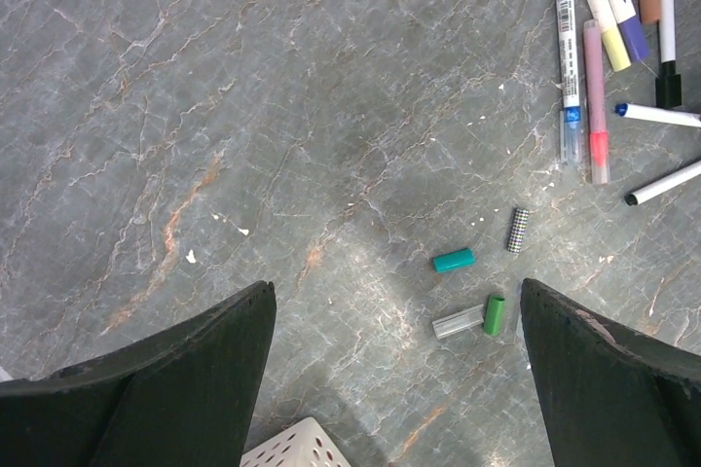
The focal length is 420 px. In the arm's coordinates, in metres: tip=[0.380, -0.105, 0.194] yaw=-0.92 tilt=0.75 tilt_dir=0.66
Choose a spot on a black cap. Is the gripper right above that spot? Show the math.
Black cap: pixel (669, 82)
Going straight down, the gripper lands at: (398, 228)
Offset right in the picture ≈ 0.199 m
Offset up in the picture ≈ 0.109 m
Picture right, in the arm's axes = (cos(yaw), sin(yaw)) = (cos(-0.92), sin(-0.92)) = (0.606, -0.796)
Picture up, in the arm's axes = (-sin(yaw), cos(yaw)) = (0.796, 0.606)
Move = offset right × picture right + offset up × picture up = 0.199 × (0.606, -0.796) + 0.109 × (0.796, 0.606) = (0.207, -0.092) m
Target = tip + move = (0.380, -0.105) + (0.207, -0.092) = (0.587, -0.197) m
Length of the move = √(0.207² + (-0.092)²) = 0.227 m
Lined up (within 0.02 m)? 0.227 ≥ 0.02, so no
